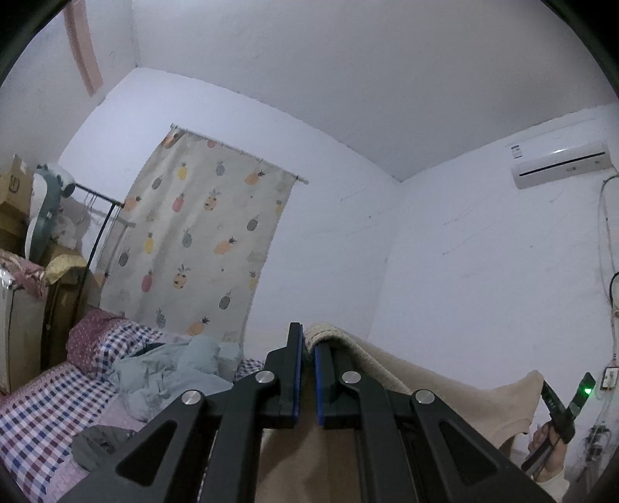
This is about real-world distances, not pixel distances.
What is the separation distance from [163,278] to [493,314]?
2.14 m

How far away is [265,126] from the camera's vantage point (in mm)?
1846

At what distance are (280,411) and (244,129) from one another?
7.107ft

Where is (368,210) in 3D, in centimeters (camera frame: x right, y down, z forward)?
(61.5, -56.2, 219.9)

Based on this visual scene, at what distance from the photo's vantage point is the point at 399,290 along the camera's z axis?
1927 millimetres

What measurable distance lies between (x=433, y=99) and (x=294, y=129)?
50.32 inches

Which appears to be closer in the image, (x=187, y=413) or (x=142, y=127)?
(x=187, y=413)

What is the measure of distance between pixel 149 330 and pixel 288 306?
3.341ft

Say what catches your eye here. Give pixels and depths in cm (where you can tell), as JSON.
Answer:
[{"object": "dark cloth", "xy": [96, 444]}, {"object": "beige knitted garment", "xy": [444, 394]}, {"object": "checked sheet", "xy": [35, 413]}, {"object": "crumpled pale blue quilt", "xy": [171, 371], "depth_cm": 90.6}, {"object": "pineapple curtain", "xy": [204, 248], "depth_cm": 158.6}, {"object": "clothes rack", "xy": [101, 232], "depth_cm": 113.5}]

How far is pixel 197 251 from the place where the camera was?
1.56m

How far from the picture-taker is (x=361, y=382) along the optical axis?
78 mm

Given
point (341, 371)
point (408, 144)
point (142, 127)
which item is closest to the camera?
point (341, 371)

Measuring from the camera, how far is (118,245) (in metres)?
1.31

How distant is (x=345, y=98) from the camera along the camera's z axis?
159.6cm

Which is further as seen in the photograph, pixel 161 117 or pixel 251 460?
pixel 161 117

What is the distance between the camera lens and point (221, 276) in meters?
1.62

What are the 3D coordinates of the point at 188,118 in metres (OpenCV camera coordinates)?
(-0.994, -1.288, 1.566)

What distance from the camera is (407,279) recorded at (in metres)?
1.88
